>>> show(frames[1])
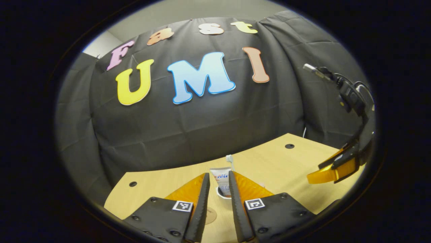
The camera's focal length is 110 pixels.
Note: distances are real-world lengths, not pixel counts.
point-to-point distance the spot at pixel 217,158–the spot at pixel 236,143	16.4 centimetres
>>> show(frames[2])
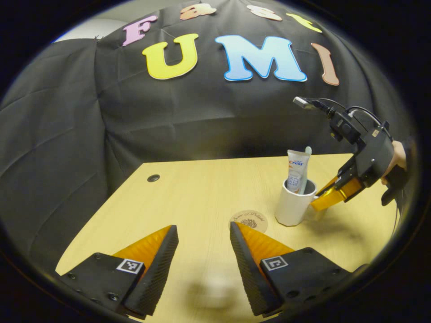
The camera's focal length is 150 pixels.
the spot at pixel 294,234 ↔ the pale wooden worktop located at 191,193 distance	34.6 centimetres
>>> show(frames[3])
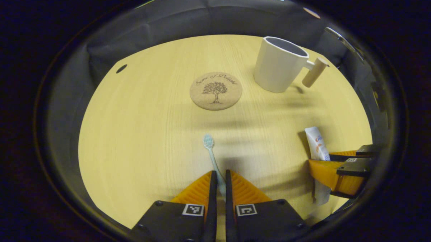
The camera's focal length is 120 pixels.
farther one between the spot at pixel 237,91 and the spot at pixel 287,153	the spot at pixel 237,91
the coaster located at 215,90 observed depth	19.6 centimetres
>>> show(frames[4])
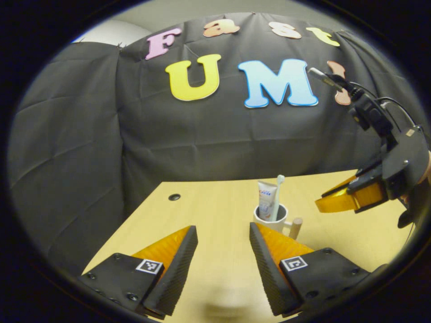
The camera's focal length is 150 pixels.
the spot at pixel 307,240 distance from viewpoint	27.8 centimetres
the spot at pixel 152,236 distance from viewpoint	38.1 centimetres
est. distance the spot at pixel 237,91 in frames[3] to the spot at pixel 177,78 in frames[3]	12.8 centimetres
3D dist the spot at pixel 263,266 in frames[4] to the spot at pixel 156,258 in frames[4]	7.8 centimetres
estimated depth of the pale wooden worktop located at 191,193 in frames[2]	46.3 centimetres
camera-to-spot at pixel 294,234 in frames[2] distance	26.4 centimetres
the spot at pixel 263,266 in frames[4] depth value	7.2 centimetres
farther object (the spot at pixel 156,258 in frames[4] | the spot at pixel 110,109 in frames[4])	the spot at pixel 110,109 in frames[4]
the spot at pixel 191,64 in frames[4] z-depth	66.9 centimetres
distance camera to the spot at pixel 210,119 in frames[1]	64.1 centimetres
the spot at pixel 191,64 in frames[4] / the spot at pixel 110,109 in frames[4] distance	67.9 centimetres
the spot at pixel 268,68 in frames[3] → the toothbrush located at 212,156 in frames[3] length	18.0 centimetres
